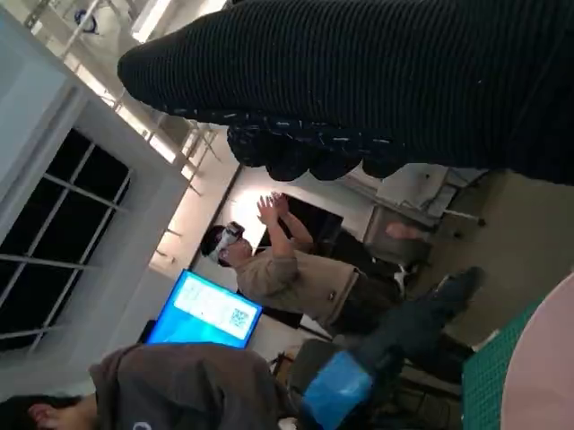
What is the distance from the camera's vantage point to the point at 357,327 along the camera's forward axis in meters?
1.66

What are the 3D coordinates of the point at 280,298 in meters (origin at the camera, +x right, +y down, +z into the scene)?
(-0.027, 0.400, 1.692)

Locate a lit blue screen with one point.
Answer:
[206,313]

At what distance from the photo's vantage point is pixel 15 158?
71.82 inches

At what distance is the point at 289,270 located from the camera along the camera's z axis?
63.36 inches

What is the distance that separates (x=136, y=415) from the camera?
2.638ft

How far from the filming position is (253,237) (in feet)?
14.80

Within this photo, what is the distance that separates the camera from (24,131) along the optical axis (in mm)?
1855

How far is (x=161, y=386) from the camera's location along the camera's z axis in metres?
0.78

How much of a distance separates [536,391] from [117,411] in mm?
859

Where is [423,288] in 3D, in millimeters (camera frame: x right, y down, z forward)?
(1323, 725, 3458)

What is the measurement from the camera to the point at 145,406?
792 mm

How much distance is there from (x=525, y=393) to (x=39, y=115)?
2.27 m
